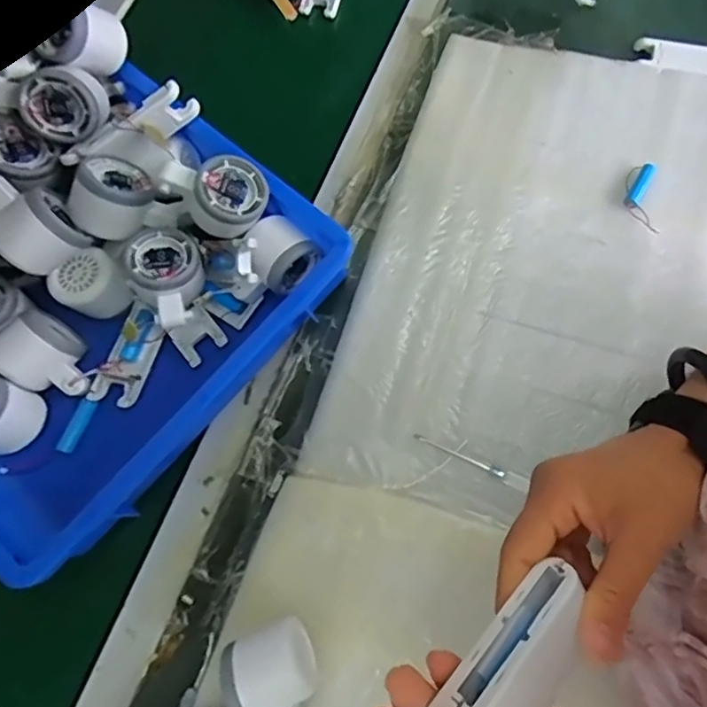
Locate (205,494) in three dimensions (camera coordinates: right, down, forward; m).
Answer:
(-0.122, 0.123, 0.540)

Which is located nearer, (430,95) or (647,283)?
(647,283)

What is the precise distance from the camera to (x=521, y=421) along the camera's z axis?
498 mm

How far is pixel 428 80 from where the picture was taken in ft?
1.94

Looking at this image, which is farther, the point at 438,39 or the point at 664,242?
the point at 438,39

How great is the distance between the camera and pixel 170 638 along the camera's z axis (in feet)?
1.69

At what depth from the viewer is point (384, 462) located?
0.51 metres

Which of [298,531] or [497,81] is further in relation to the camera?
[497,81]

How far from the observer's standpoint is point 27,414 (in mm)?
563

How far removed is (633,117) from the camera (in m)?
0.53

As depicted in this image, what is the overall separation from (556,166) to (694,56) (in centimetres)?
20.7

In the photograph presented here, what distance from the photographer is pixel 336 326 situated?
555 mm

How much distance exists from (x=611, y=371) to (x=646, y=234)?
0.455 ft

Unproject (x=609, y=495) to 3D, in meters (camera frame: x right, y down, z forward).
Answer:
(0.123, 0.068, 0.255)

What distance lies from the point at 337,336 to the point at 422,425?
0.389 feet

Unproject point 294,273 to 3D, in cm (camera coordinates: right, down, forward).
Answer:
(-4.8, -7.5, 53.8)

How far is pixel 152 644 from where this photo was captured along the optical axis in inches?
20.43

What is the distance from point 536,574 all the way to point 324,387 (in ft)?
1.02

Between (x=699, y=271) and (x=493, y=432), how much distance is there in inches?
9.93

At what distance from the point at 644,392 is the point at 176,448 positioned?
420mm

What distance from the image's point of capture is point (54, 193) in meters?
0.55
